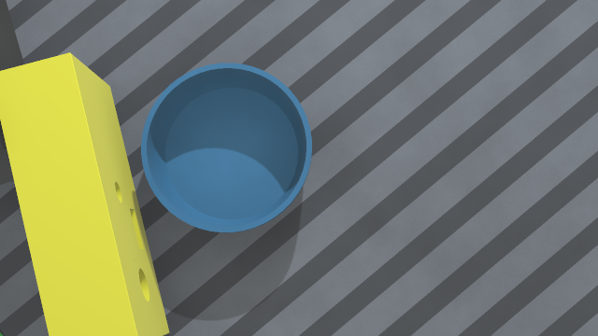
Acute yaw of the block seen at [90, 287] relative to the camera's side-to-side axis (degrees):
75
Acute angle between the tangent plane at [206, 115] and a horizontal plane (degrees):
0
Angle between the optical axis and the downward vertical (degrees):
7
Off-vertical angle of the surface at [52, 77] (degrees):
90
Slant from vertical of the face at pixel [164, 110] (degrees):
9
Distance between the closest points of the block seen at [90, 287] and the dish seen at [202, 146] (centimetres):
1.4
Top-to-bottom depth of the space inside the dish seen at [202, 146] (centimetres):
3.1
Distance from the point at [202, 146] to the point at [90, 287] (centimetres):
13.6
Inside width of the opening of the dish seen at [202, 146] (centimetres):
9.9
